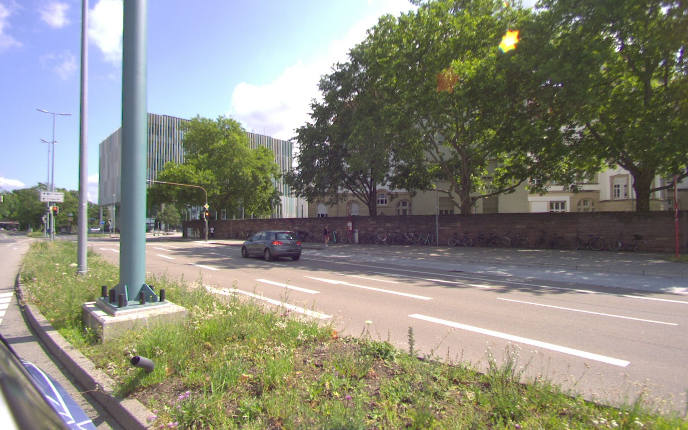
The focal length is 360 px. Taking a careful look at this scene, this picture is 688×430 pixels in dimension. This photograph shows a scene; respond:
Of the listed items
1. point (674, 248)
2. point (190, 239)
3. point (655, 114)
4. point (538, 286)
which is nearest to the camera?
point (538, 286)

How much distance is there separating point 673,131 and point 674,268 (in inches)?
251

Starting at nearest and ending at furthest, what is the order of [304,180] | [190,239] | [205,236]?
[304,180], [205,236], [190,239]

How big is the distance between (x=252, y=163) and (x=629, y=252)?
125ft

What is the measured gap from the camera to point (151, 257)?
63.3 feet

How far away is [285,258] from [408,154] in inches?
372

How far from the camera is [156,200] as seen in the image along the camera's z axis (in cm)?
4445

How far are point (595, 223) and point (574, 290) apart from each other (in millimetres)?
14023

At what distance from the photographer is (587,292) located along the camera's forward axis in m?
9.38

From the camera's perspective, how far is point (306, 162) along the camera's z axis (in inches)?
1119

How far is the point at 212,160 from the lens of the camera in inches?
1696

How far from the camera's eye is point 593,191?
4551cm

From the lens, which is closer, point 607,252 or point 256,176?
point 607,252

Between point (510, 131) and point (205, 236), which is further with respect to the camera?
point (205, 236)

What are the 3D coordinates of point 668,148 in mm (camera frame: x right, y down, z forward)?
(13708, -2641, 14876)

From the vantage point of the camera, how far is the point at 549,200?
46853 mm

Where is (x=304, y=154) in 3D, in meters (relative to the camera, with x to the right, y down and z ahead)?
(-2.78, -4.71, 29.07)

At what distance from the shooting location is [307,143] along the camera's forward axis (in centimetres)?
2716

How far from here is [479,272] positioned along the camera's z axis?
13.7 m

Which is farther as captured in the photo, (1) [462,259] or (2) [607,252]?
(2) [607,252]

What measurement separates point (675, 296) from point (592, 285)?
1988 millimetres

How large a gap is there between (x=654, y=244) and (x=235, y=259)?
22.5m

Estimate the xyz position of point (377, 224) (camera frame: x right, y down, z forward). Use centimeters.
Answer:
(316, 87, 2874)
